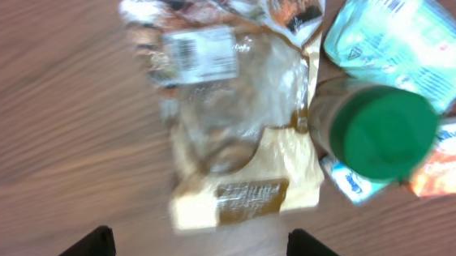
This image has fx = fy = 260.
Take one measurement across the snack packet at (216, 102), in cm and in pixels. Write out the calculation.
Real span ≈ 13.4 cm
Edges: (163, 114), (315, 82)
Span in the image = √((315 - 163)² + (114 - 82)²) = 155 px
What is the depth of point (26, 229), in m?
0.285
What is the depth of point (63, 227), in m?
0.285
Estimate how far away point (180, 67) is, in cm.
19.6
